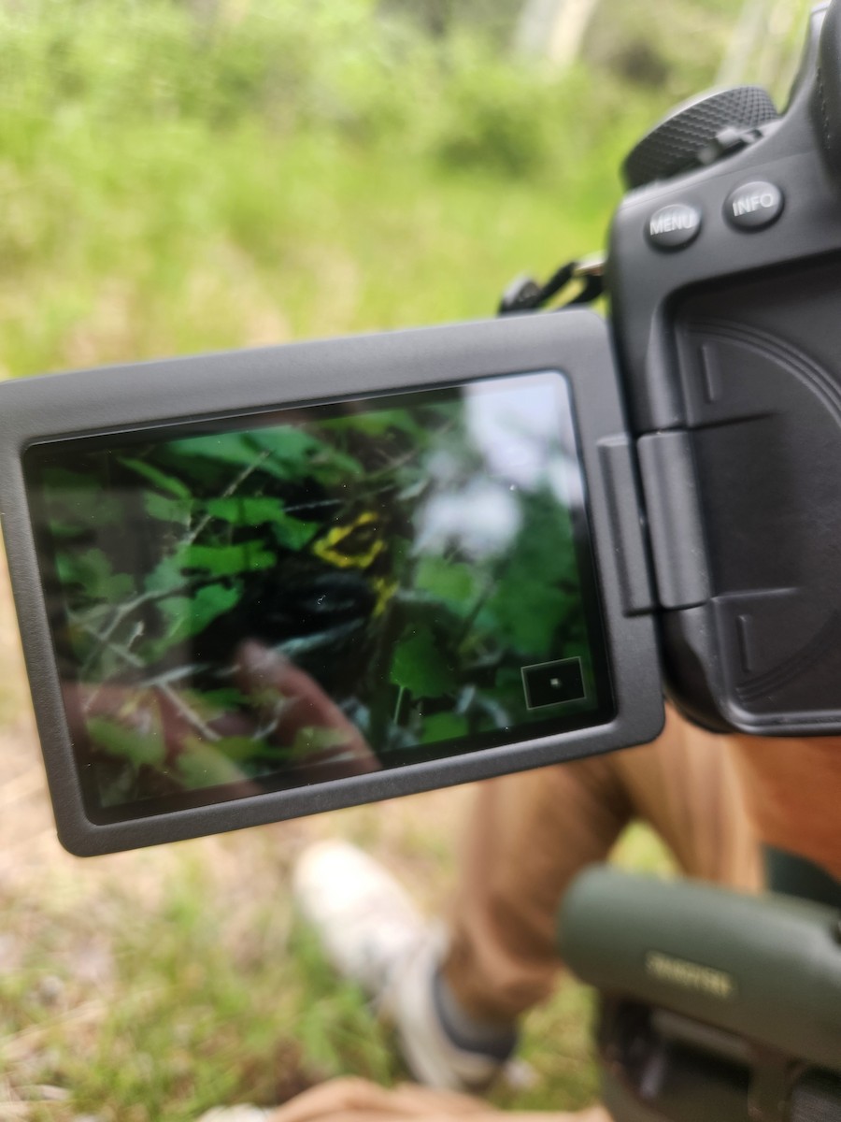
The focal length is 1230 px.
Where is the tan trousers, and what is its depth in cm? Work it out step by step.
Location: (578, 836)
Edge pixels: (444, 966), (729, 748)
Apparent size = √((729 − 444)² + (966 − 748)²) = 359 px
Actual size ≈ 26.6 cm
Depth = focal length × actual size ÷ apparent size = 1230 × 26.6 ÷ 359 = 91.1 cm
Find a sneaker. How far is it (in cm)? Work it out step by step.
Location: (387, 958)
Edge pixels: (315, 846), (472, 1090)
Apparent size = √((472 − 315)² + (1090 − 846)²) = 290 px
Actual size ≈ 25.6 cm
Depth = focal length × actual size ÷ apparent size = 1230 × 25.6 ÷ 290 = 108.6 cm
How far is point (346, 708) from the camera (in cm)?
63.7
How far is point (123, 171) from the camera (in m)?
1.265
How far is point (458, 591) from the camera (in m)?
0.650
